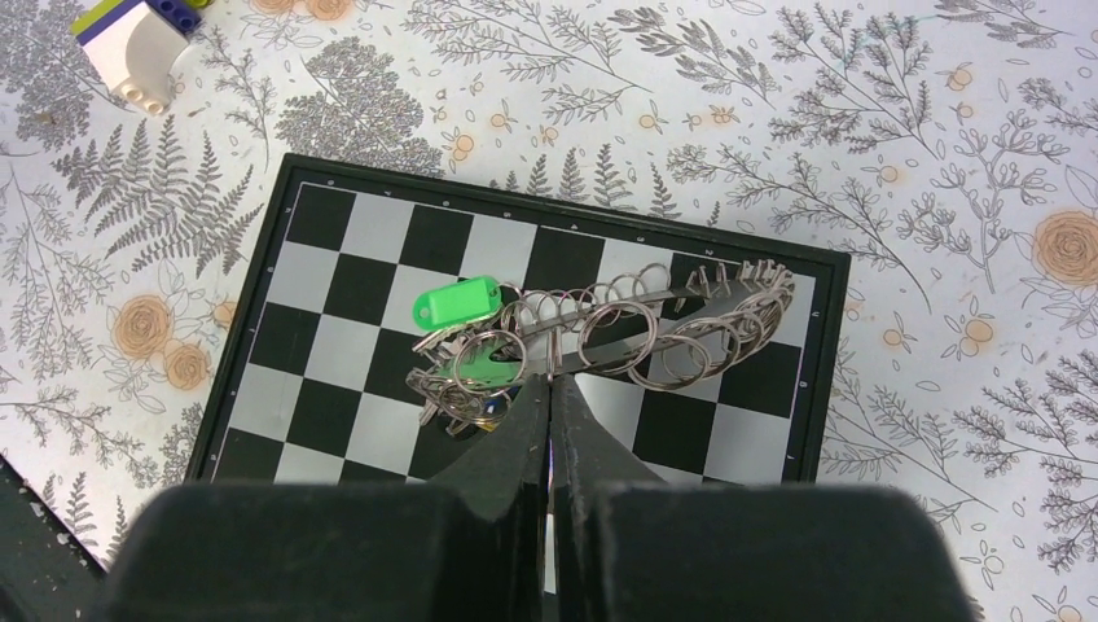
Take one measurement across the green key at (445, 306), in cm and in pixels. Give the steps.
Real size: about 4.9 cm
Edges: (413, 316), (500, 292)
Apparent size = sqrt((500 - 413)^2 + (316 - 292)^2) = 90 px
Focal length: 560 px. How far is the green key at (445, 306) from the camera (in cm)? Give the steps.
Depth = focal length * real size / apparent size = 560 * 4.9 / 90 = 30.5 cm
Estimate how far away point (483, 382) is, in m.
0.274
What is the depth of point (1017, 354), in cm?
28.1
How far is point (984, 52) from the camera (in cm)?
30.7
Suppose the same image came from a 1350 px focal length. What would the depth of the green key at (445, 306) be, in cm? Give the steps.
Depth = focal length * real size / apparent size = 1350 * 4.9 / 90 = 73.5 cm
